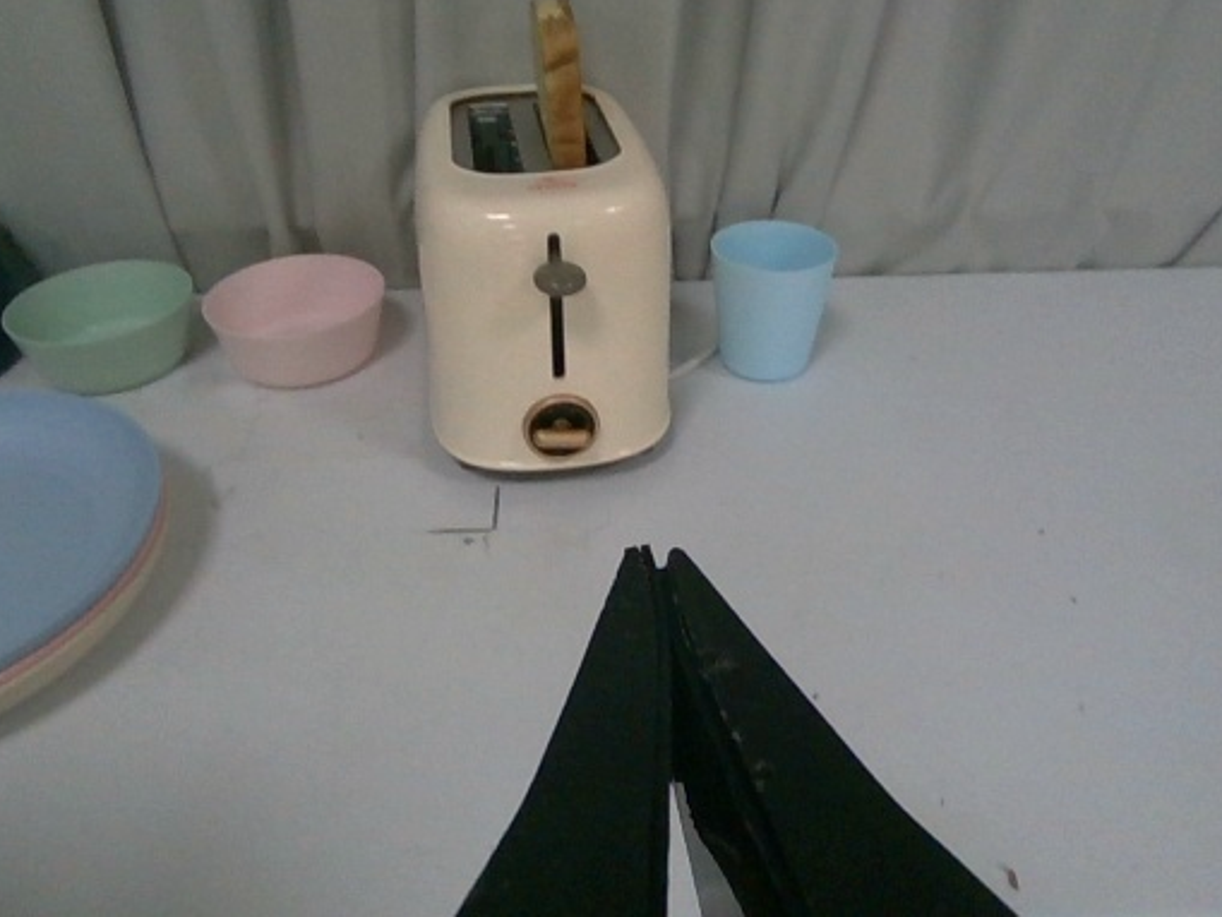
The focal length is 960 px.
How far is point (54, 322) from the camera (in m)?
0.64
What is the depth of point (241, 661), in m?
0.42
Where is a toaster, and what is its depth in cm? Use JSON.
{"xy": [546, 262], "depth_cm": 45.1}
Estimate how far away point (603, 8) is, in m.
0.58
